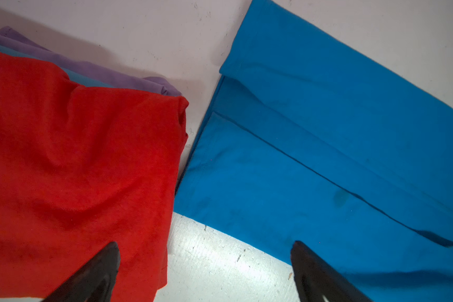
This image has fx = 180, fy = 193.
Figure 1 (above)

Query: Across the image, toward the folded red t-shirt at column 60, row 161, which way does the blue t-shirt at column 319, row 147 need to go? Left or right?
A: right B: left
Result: B
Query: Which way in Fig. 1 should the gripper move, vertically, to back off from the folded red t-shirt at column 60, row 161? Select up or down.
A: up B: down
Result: B
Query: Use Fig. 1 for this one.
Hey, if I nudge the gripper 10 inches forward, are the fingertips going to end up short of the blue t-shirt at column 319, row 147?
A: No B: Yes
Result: A
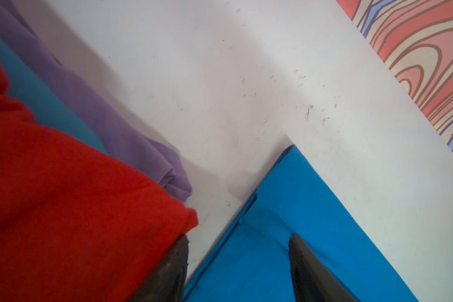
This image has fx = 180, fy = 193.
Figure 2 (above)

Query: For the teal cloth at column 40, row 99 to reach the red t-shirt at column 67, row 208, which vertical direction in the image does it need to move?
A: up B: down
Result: B
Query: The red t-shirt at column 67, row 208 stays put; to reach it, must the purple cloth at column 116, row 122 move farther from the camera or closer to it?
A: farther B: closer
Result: B
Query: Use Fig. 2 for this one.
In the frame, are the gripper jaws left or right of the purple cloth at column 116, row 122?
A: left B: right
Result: B
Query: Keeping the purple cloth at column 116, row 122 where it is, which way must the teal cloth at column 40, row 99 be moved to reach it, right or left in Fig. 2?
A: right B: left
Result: A
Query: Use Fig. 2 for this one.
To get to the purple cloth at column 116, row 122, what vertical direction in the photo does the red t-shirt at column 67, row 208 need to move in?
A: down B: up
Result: B
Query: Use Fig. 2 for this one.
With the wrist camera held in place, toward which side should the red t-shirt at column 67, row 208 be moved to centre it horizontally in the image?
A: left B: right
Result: B
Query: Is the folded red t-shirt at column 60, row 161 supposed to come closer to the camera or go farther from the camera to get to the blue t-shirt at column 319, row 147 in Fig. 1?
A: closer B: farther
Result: B
